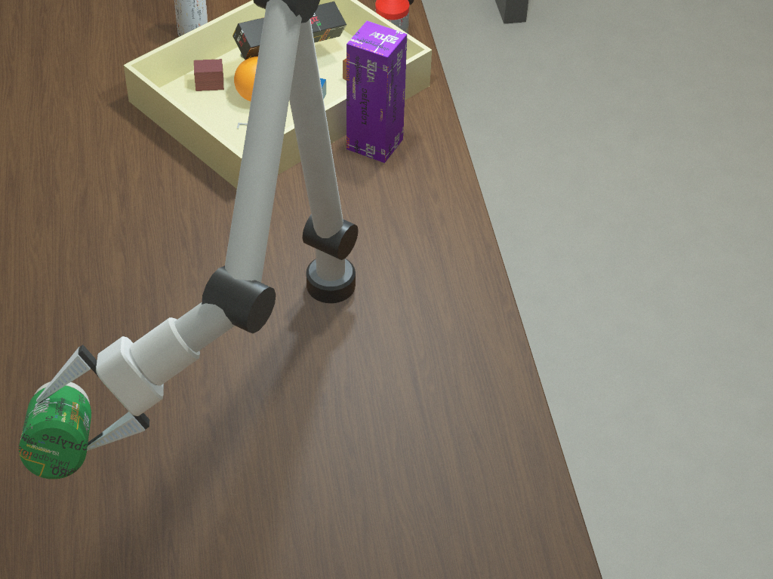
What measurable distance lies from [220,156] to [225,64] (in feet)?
0.920

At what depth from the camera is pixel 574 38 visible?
3773 millimetres

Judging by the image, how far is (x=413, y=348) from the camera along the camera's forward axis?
6.359ft

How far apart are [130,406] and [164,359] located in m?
0.065

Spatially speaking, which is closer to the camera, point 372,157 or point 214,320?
point 214,320

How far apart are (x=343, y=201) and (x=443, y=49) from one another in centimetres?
168.5

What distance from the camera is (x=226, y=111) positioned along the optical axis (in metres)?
2.272

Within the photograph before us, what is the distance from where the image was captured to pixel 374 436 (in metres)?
1.834

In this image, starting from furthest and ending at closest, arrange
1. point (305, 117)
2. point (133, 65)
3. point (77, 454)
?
1. point (133, 65)
2. point (305, 117)
3. point (77, 454)

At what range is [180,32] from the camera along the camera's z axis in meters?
2.389

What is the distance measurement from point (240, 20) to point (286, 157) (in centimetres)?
32.7

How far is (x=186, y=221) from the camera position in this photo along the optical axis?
210.0cm

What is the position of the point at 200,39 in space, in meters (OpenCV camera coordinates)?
(-0.310, -0.416, 2.312)

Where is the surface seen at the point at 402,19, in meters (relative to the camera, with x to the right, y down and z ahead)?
(0.027, -0.455, 2.345)

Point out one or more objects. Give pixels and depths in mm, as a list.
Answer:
- box (375, 90): 2101 mm

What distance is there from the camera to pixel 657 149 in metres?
3.469

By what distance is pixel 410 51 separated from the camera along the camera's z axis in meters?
2.311

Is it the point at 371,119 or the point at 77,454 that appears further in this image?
the point at 371,119
